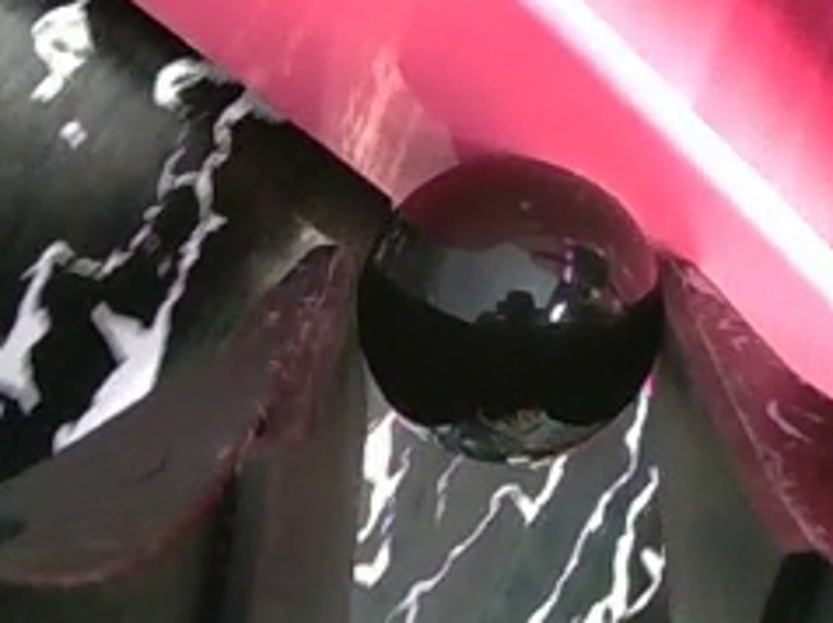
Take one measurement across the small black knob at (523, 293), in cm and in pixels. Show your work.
Physical size ≈ 2.6 cm
Edge pixels: (438, 438), (587, 184)
Apparent size = √((587 - 438)² + (438 - 184)²) = 294 px
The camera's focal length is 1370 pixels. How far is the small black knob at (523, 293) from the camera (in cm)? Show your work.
Distance from the camera = focal length × physical size / apparent size = 1370 × 2.6 / 294 = 12.1 cm
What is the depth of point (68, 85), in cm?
14.2
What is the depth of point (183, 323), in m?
0.150
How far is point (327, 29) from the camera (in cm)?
12.9
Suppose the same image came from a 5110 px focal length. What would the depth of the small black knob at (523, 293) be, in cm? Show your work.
Distance from the camera = focal length × physical size / apparent size = 5110 × 2.6 / 294 = 45.2 cm
